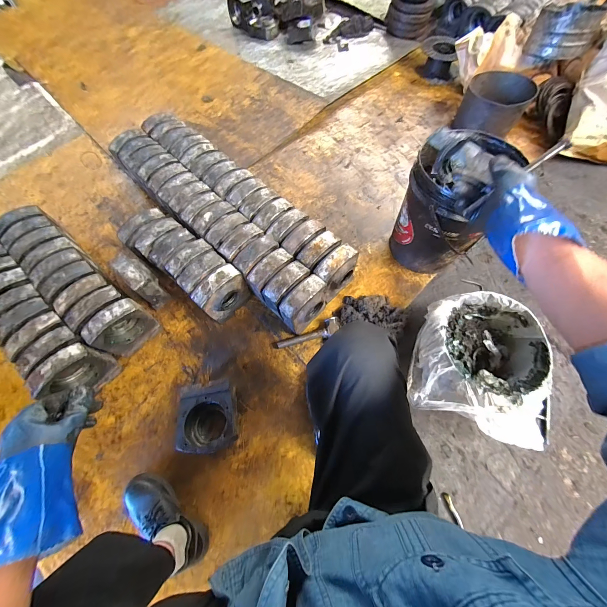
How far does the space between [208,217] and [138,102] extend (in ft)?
4.037

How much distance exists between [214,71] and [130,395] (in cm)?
189.1

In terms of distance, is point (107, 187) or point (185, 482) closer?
point (185, 482)

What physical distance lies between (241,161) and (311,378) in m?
1.225

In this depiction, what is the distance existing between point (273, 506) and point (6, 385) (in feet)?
2.966

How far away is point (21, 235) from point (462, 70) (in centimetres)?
207.4

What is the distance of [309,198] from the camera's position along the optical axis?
47.33 inches

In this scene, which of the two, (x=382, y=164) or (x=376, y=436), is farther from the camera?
(x=382, y=164)

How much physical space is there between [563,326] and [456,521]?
0.697m

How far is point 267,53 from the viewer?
5.626ft

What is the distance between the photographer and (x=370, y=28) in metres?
1.778

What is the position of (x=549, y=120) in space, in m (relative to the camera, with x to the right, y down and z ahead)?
(1.259, -0.936, 1.324)

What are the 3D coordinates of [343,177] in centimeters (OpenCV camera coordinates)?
(19.3, -60.7, 124.2)

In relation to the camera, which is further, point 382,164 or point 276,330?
point 382,164

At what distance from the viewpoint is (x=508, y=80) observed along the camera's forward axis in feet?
4.104

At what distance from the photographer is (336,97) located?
57.23 inches

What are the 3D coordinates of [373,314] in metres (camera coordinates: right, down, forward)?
(0.244, 0.039, 0.906)

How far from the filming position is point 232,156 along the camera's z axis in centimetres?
129.8

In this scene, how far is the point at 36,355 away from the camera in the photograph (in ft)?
2.265

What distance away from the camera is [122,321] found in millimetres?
839

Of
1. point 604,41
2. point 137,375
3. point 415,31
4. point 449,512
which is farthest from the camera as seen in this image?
point 415,31

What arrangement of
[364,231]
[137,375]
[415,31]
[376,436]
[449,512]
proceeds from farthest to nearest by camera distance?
[415,31] → [364,231] → [137,375] → [449,512] → [376,436]

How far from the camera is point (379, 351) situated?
0.409 meters
